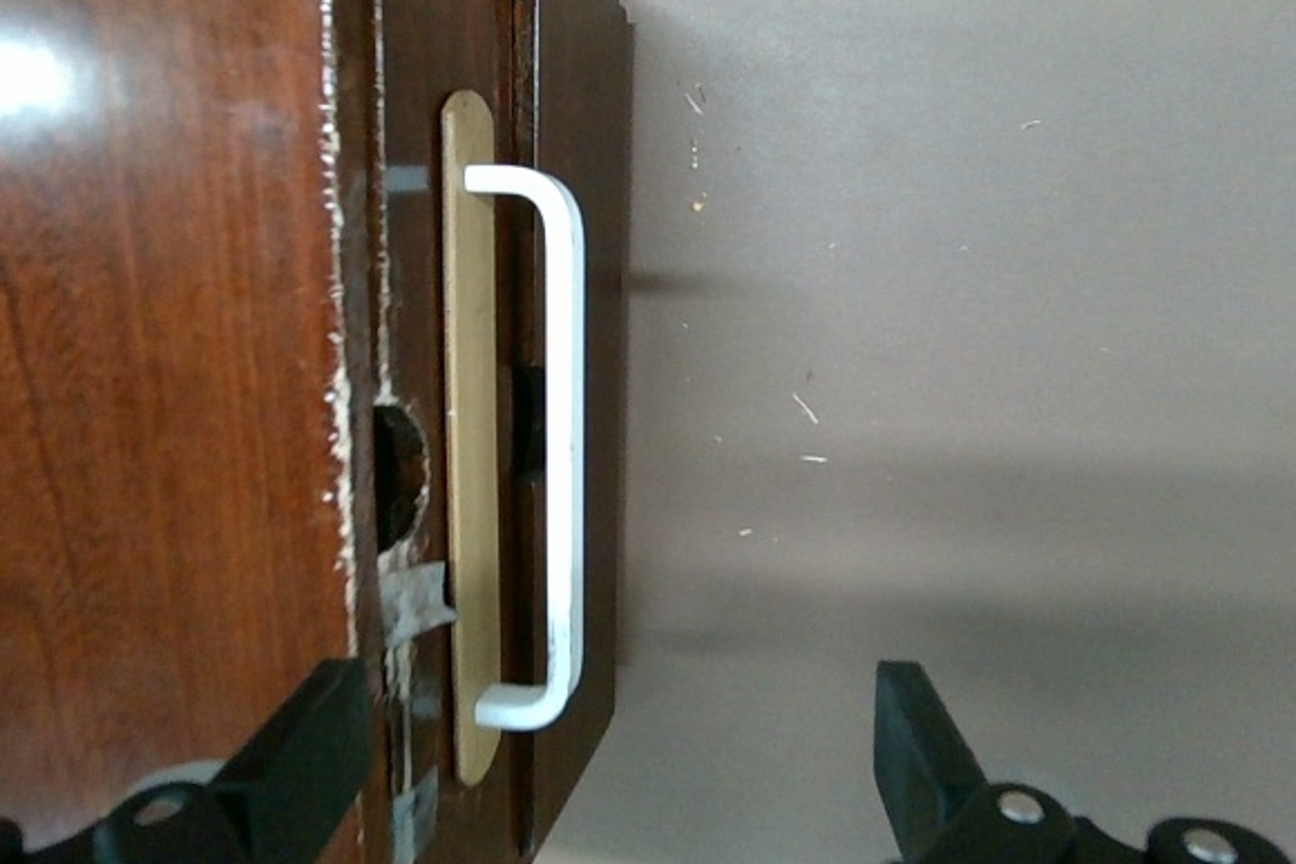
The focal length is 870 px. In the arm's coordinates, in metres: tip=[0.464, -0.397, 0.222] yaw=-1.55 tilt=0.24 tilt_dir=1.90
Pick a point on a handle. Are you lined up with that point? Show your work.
Handle: pixel (508, 704)
Going straight down, the gripper lands at: (772, 412)
Gap right in the image ≈ -0.056 m
Gap up in the image ≈ -0.052 m
Image right, in the arm's axes = (cos(yaw), sin(yaw)) = (cos(-1.55), sin(-1.55)) = (0.021, -1.000)
Image up, in the arm's axes = (-sin(yaw), cos(yaw)) = (1.000, 0.021)
Move = gap right * image right + gap up * image up = -0.056 * (0.021, -1.000) + (-0.052) * (1.000, 0.021) = (-0.053, 0.055) m
New position = tip + move = (0.464, -0.397) + (-0.053, 0.055) = (0.411, -0.342) m
Distance to move = sqrt((-0.053)^2 + 0.055^2) = 0.076 m
Lined up (within 0.02 m)? 0.076 >= 0.02, so no
